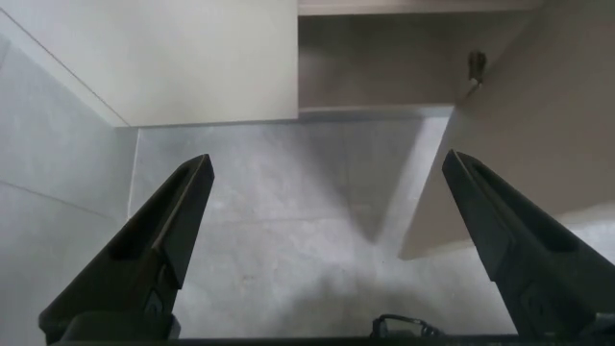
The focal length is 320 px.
Between the surface at (206, 72) and the surface at (123, 196), the more distant from the lens is the surface at (123, 196).
Between the surface at (393, 171) and the surface at (101, 188), the more distant from the lens is the surface at (393, 171).
The camera is separated from the surface at (262, 267) by 68.3 centimetres.
Measured from the camera, the surface at (345, 92) is 67.8 centimetres away.
From where the picture was taken, the surface at (408, 149) is about 77.0 centimetres away.
The 3D distance between the surface at (393, 171) and the surface at (123, 196) comes to 63.3 centimetres.
